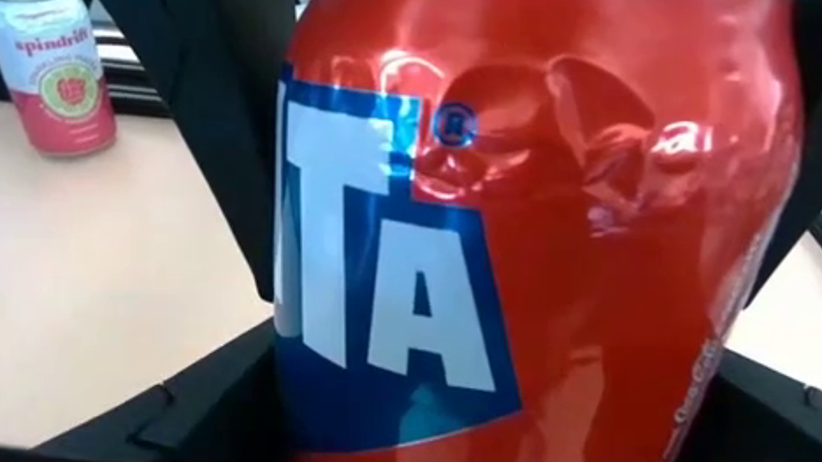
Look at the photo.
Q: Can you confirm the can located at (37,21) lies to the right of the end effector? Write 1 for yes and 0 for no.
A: 0
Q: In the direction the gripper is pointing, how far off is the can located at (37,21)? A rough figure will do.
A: 32 cm
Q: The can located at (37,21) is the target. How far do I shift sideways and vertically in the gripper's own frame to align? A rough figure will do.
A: left 27 cm and up 6 cm
